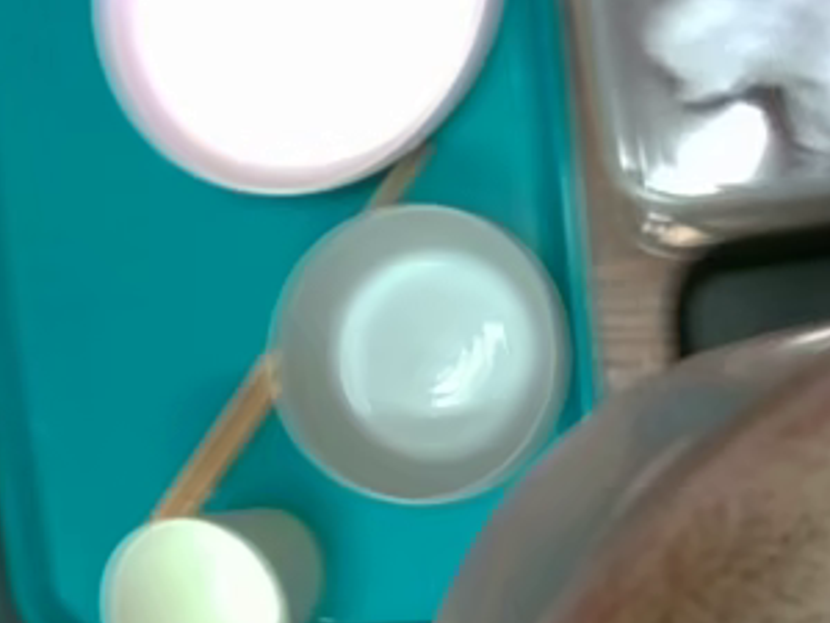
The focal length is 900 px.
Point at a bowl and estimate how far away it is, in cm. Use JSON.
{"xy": [419, 319], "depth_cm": 40.5}
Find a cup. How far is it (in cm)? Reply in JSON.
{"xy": [208, 577], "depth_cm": 35.5}
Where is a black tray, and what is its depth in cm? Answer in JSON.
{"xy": [812, 275], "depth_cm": 36.4}
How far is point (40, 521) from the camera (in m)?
0.469
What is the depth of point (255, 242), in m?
0.426
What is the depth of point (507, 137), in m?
0.391
